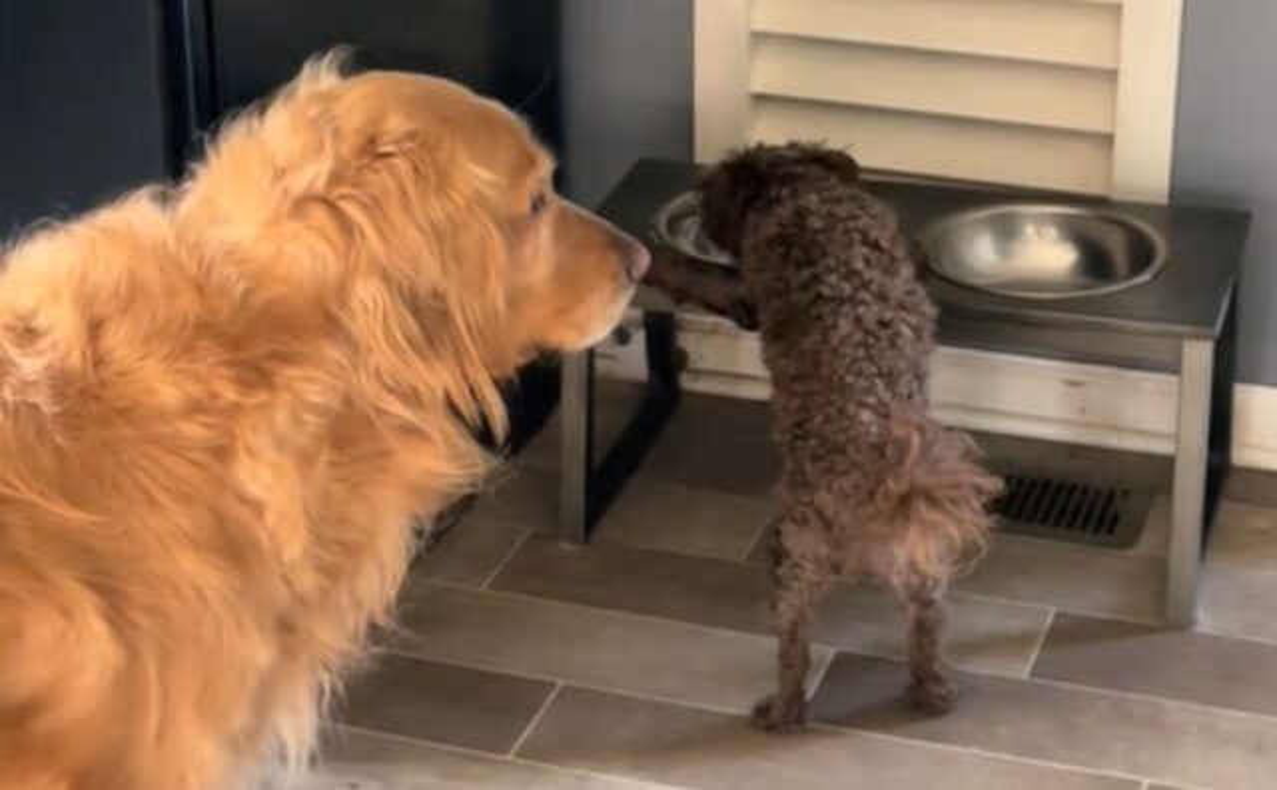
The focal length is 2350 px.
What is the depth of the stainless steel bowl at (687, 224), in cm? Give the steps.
Endpoints: (686, 190), (729, 268)
Real span ~ 10.8 cm
Apparent span = sqrt((729 - 686)**2 + (268 - 190)**2) = 89 px
Distance from the camera = focal length * real span / apparent span = 2350 * 10.8 / 89 = 285.2 cm
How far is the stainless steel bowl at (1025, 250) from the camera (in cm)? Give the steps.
Endpoints: (922, 250), (1166, 250)
Real span ~ 30.2 cm
Apparent span = 1166 - 922 = 244 px
Distance from the camera = focal length * real span / apparent span = 2350 * 30.2 / 244 = 290.9 cm
